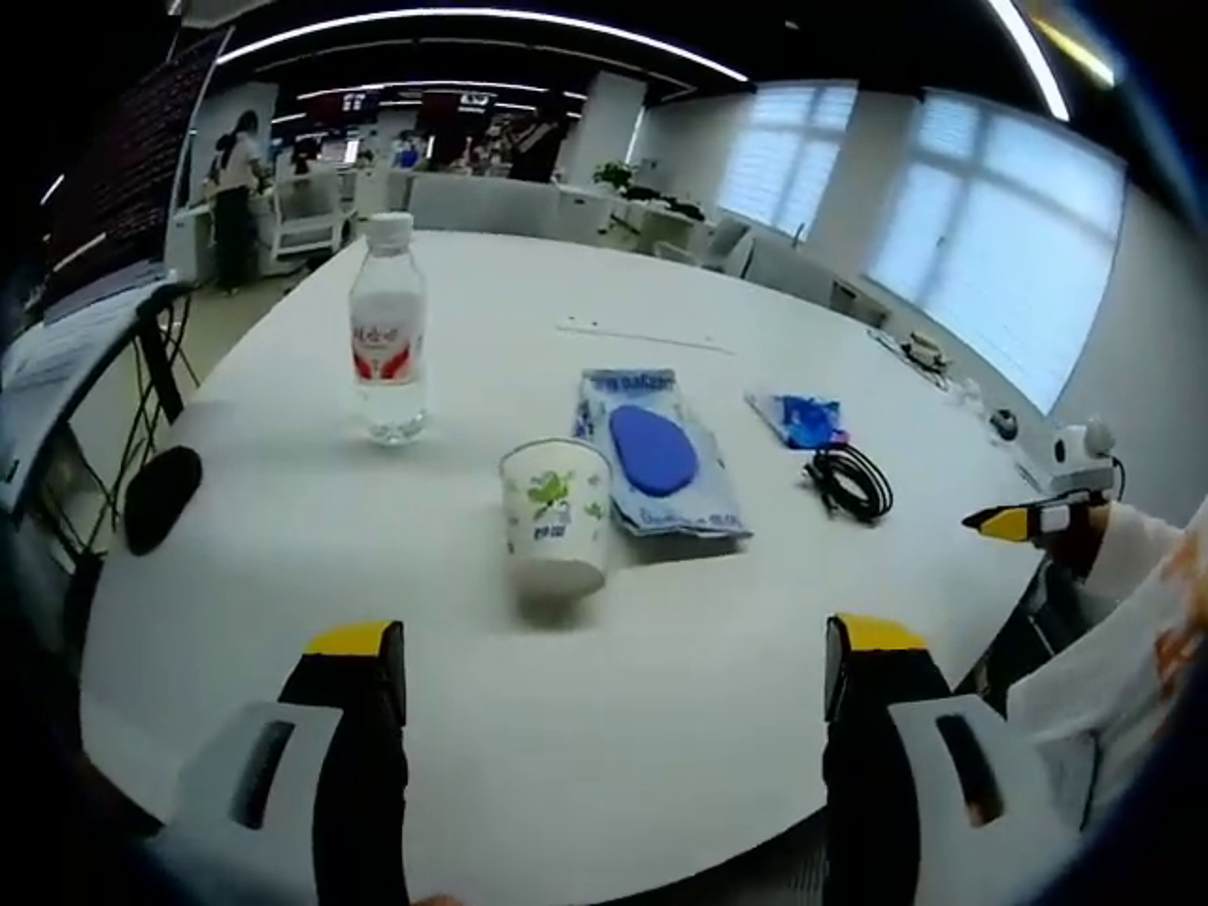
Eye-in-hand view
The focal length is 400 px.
Would a 10 cm slot accommodate the white paper cup widthwise? (Y/N)
Answer: Y
Longest side of the white paper cup — how long? In cm, please.
Answer: 9.3 cm
how far is it the small blue packet at pixel (686, 495) to the white paper cup at pixel (555, 480)
In cm, please.
Answer: 13.8 cm
